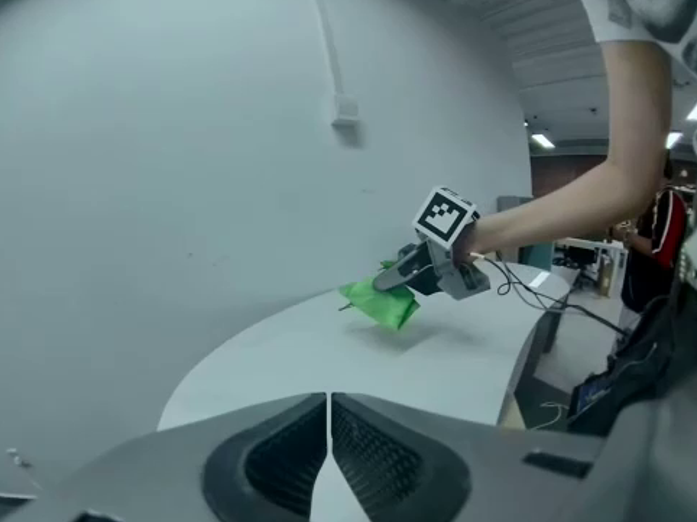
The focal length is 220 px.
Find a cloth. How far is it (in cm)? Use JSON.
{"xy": [391, 308], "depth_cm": 36.7}
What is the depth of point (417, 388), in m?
0.297
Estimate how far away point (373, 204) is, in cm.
74.0
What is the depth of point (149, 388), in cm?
52.9
